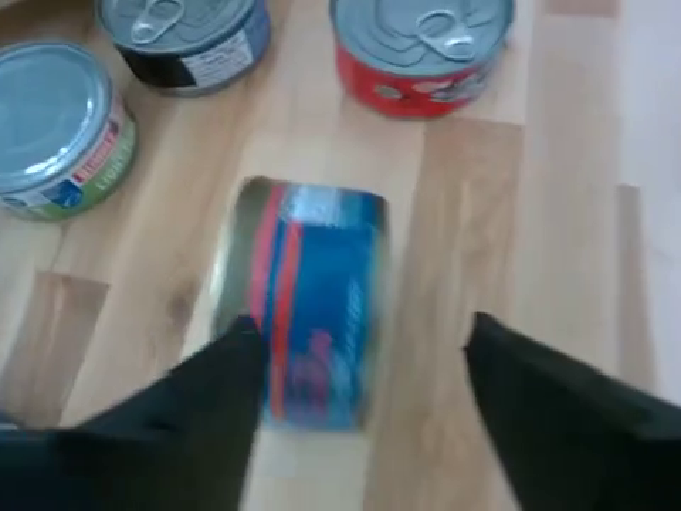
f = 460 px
Give the position of the silver pull-tab lid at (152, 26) in the camera frame (x right, y down, z forward), in meters.
=> (-0.085, -0.117, 0.228)
